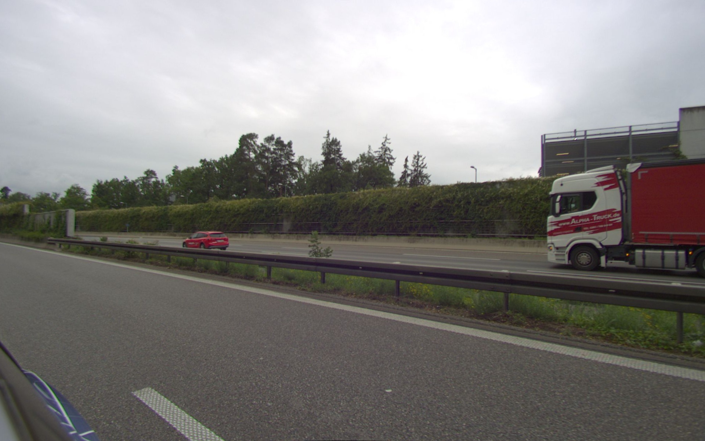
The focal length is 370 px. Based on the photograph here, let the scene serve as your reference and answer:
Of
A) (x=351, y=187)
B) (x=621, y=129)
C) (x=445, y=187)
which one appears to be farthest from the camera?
(x=351, y=187)

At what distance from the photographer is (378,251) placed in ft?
94.4

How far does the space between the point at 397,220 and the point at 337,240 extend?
19.1 ft

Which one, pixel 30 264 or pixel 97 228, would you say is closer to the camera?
pixel 30 264

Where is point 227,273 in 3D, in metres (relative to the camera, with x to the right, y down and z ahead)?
(-3.49, 1.53, 10.66)

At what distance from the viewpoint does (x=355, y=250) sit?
30433 millimetres

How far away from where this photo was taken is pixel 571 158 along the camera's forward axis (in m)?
54.0

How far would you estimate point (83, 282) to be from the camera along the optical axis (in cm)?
1017

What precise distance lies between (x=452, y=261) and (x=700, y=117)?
42700 mm

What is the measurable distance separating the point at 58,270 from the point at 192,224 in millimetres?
43373

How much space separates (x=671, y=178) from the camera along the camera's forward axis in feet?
42.0

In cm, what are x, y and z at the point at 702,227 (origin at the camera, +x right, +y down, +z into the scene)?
(1190, 28, 1228)

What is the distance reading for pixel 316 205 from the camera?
125 ft

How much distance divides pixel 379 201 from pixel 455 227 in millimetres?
7351

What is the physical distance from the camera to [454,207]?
91.9ft

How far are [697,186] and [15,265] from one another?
25.7m

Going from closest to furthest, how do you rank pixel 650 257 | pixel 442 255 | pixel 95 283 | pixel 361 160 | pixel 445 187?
pixel 95 283
pixel 650 257
pixel 442 255
pixel 445 187
pixel 361 160

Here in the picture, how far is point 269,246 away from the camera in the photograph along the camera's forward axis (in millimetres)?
37600

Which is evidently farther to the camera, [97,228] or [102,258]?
[97,228]

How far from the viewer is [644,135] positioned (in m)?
43.7

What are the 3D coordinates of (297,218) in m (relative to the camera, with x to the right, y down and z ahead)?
(-5.40, -0.03, 39.95)

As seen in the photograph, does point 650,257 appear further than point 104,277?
Yes

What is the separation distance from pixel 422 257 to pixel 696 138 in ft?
135
